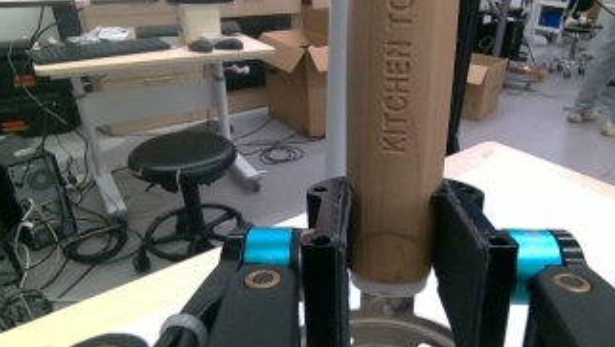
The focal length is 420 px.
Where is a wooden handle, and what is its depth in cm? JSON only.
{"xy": [403, 25], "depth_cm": 8.5}
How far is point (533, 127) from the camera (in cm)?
268.7
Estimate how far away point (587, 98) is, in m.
2.768
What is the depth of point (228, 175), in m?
1.956
